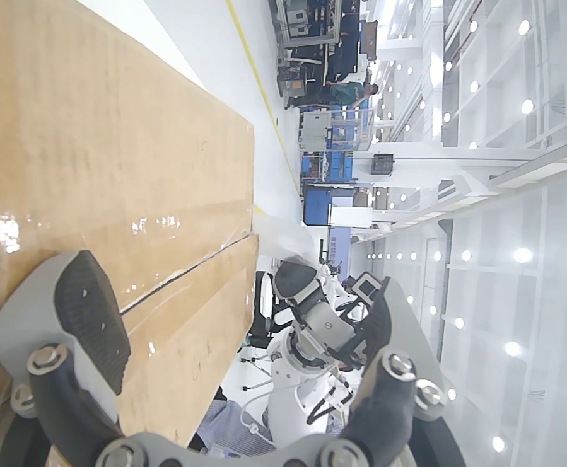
- What depth does the camera see point (214, 215) at?
- around 0.220 m
- Is point (327, 58) nearer to the point the photo was taken from than point (373, 208)? (Y/N)
- Y
- How far apart, point to point, are point (485, 244) and point (373, 208)?
- around 2.786 m
- Identify the one closer to the camera: point (99, 105) or point (158, 324).
- point (99, 105)
